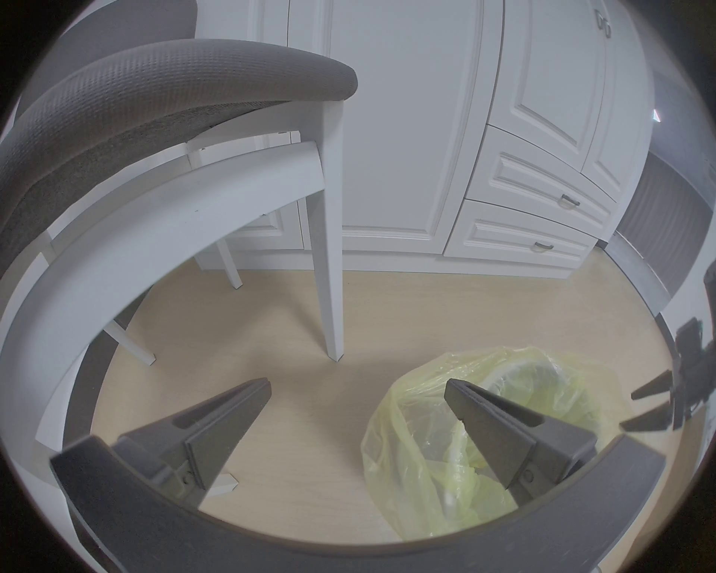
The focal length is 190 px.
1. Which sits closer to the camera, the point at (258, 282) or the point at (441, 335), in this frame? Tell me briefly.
The point at (441, 335), it seems.
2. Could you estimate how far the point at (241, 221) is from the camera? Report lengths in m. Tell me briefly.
I'd say 0.098 metres.
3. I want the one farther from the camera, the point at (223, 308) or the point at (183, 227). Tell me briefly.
The point at (223, 308) is farther.
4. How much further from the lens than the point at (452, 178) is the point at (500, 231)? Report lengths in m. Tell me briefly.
Estimated 0.099 metres.
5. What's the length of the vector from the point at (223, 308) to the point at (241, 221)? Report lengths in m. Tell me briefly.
The distance is about 0.494 metres.
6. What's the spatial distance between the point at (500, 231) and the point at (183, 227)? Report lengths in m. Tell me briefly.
Looks like 0.666 metres.
